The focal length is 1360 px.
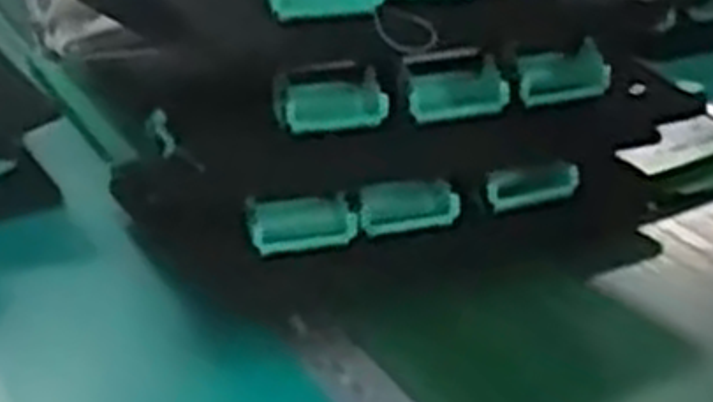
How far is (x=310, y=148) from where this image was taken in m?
0.951

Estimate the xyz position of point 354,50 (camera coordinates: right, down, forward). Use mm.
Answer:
(-1, -106, 957)

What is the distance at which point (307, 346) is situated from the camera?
922mm

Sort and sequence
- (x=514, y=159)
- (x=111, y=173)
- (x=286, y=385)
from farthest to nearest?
(x=111, y=173), (x=514, y=159), (x=286, y=385)

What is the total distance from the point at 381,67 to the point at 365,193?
89 millimetres

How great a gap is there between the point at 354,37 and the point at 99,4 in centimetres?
52.3

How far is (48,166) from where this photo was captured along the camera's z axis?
1.130m

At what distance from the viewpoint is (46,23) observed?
146.1 centimetres

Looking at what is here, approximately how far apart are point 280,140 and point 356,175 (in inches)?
2.35

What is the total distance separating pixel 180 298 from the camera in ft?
3.253

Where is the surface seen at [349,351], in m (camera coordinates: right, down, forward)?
(-0.005, 0.100, 0.906)

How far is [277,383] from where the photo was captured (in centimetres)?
88.8

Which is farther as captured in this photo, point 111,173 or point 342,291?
point 111,173

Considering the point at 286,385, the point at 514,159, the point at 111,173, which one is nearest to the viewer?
the point at 286,385

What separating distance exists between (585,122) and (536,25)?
0.088 m

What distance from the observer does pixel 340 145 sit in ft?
3.111

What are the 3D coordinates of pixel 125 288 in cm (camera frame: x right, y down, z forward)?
(-17.1, 6.5, 101.6)

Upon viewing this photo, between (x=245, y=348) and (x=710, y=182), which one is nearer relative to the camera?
(x=245, y=348)

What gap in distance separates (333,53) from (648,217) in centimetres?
28.5

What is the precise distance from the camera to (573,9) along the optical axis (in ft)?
3.281

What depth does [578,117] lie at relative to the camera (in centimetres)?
101.4

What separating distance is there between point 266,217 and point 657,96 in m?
0.304
